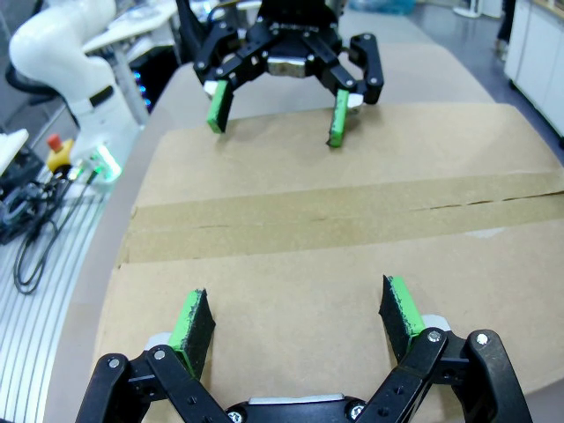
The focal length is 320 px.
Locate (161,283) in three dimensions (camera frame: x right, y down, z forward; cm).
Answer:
(-6.9, 3.7, 17.1)

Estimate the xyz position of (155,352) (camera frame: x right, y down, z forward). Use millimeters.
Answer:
(-41, 43, 92)

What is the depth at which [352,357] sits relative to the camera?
0.129 meters

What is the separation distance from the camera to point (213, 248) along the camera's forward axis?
184 millimetres

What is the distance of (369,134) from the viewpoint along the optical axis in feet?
0.770

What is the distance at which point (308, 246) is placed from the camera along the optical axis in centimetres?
17.7

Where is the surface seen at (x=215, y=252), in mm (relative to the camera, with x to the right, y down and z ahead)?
(-39, 19, 181)

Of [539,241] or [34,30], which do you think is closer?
[539,241]

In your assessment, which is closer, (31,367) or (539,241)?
(539,241)

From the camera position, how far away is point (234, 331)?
5.74 inches

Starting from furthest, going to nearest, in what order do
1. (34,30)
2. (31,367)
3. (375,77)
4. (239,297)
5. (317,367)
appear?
(31,367)
(34,30)
(375,77)
(239,297)
(317,367)

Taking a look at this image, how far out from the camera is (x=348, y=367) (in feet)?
0.416

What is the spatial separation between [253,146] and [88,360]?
253mm

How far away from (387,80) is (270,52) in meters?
0.332

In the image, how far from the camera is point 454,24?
9.405 ft

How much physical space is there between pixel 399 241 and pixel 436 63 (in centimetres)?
54.1

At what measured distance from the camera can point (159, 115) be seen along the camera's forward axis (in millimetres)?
498

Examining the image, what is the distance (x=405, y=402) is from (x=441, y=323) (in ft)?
0.144

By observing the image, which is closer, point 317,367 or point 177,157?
point 317,367

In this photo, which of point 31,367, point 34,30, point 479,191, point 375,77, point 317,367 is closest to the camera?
point 317,367

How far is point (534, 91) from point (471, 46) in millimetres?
1090

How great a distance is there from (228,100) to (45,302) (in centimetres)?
51.6

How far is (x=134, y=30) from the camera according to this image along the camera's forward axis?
1.252 meters
